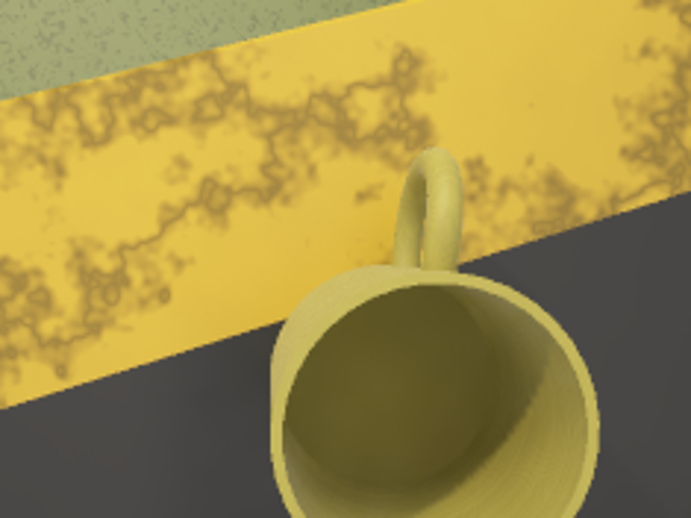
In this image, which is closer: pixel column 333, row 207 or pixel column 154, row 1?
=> Between pixel column 333, row 207 and pixel column 154, row 1, the lens is nearest to pixel column 333, row 207.
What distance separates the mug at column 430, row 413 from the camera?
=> From where the picture was taken, the mug at column 430, row 413 is about 11.1 in away.
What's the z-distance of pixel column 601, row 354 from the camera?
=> The camera sees pixel column 601, row 354 at a depth of 11.6 in.
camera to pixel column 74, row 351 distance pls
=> The camera depth at pixel column 74, row 351 is 10.8 in.
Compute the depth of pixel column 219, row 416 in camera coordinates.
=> The depth of pixel column 219, row 416 is 11.0 in.
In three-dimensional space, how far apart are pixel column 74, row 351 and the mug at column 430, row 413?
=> From pixel column 74, row 351 to the mug at column 430, row 413 it is 5.3 in.
